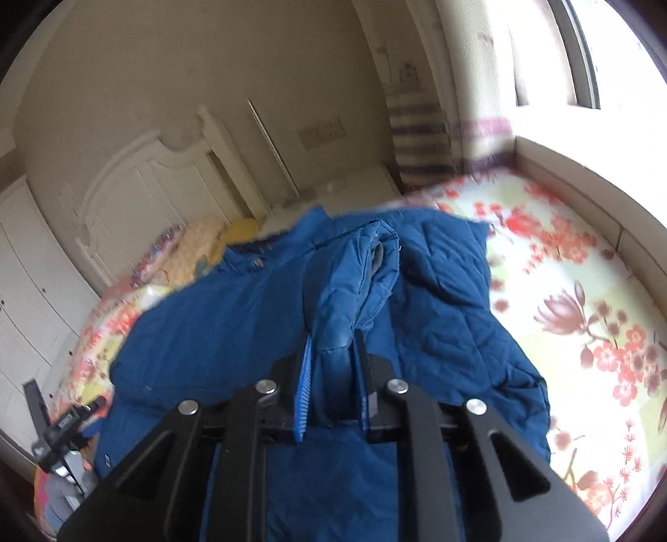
<question>Is the surface at <347, 448> nearer to the point the photo was taken from than the surface at <192, 244>? Answer yes or no.</question>
<answer>yes</answer>
<question>Estimate, in the real 3D scene, the distance from the surface at <114, 267> to the surface at <336, 376>. Use cm. Round it. Digits only.</question>
<answer>198</answer>
<question>What's the distance to the surface at <114, 267> from the camera position? Use cm. Round it. Digits only.</question>
<answer>133</answer>
<question>Under 93 cm from the camera, the surface at <362, 208>? Answer yes or no.</question>
<answer>yes</answer>
